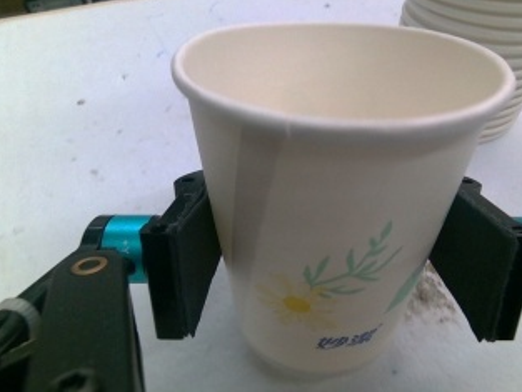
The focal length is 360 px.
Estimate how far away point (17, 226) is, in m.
0.155
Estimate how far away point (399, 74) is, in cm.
9.3
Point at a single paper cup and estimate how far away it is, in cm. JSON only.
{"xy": [329, 199], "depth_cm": 6.0}
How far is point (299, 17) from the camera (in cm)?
29.6
